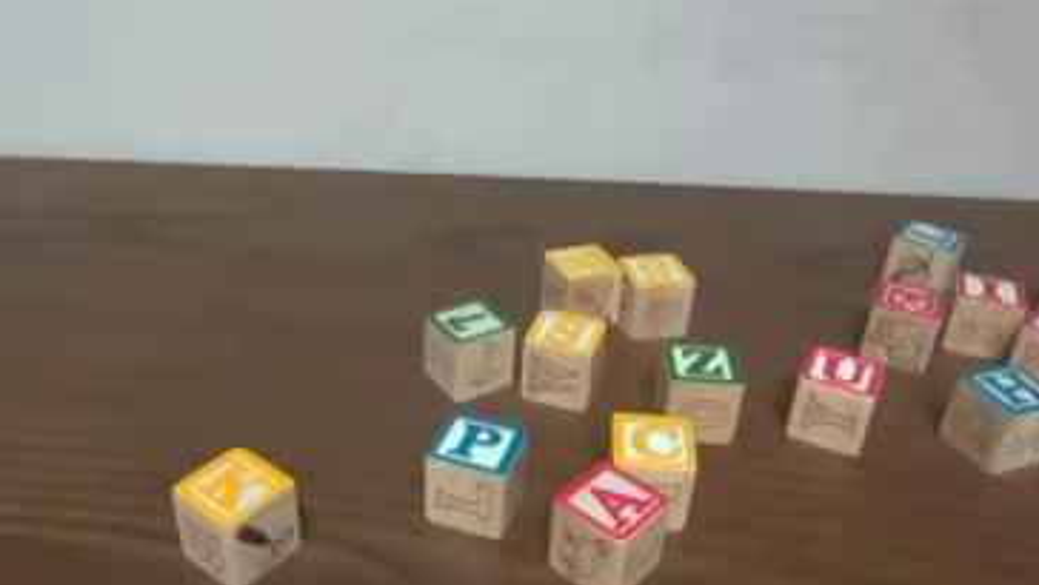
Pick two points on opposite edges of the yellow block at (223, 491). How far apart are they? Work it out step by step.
Real size ≈ 2.9 cm
Endpoints: (196, 510), (268, 462)
Size in pixels = sqrt((268 - 196)^2 + (510 - 462)^2) = 87 px
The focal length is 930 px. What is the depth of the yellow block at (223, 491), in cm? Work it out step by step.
Depth = focal length * real size / size in pixels = 930 * 2.9 / 87 = 31.0 cm
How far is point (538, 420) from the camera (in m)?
0.40
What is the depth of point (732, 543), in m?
0.34
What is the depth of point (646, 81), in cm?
58.6
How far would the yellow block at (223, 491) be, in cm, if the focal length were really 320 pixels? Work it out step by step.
Depth = focal length * real size / size in pixels = 320 * 2.9 / 87 = 10.7 cm
